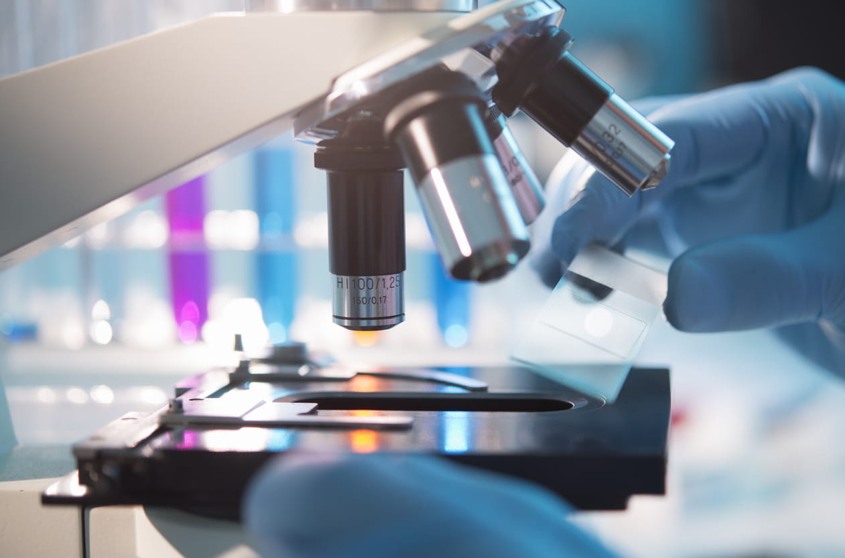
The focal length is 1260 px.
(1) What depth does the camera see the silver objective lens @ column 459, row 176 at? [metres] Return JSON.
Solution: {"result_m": 0.234}
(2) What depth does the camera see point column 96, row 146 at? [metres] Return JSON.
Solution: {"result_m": 0.255}
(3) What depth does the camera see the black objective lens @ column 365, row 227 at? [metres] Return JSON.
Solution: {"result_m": 0.280}
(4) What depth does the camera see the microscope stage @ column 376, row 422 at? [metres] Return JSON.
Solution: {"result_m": 0.278}
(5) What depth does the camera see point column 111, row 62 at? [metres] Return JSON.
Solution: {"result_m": 0.254}
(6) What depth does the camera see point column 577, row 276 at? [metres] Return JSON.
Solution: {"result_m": 0.323}
